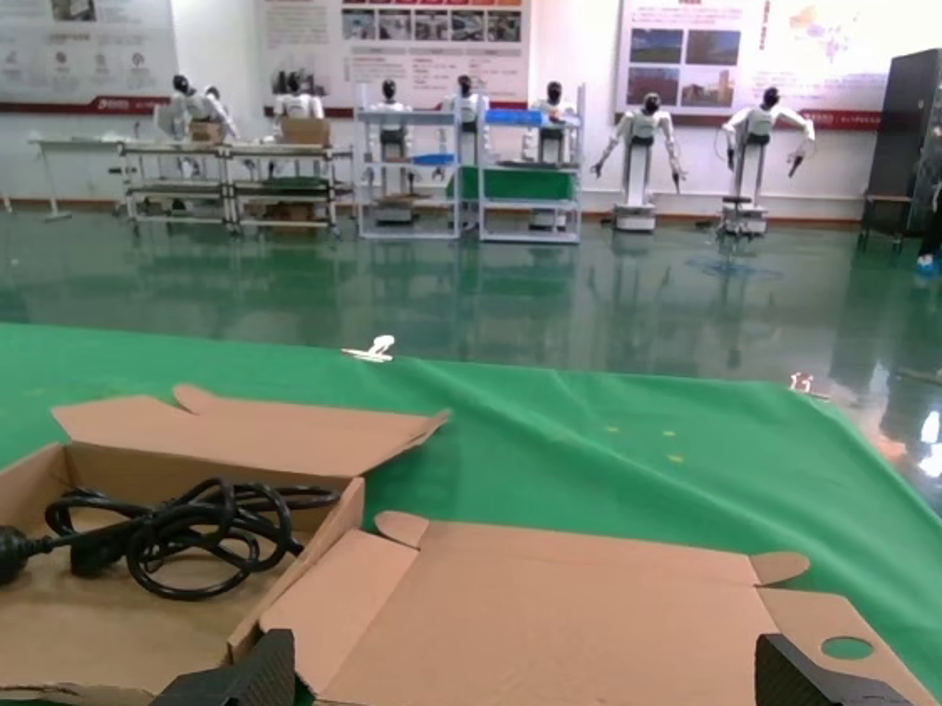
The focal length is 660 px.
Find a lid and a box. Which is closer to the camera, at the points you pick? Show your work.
Lid: at (312, 440), depth ≈ 57.7 cm
Box: at (56, 636), depth ≈ 38.2 cm
Comparison: 38.2 < 57.7
Closer: box
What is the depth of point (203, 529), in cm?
47.2
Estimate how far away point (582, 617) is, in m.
0.384
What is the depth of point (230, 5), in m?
5.535
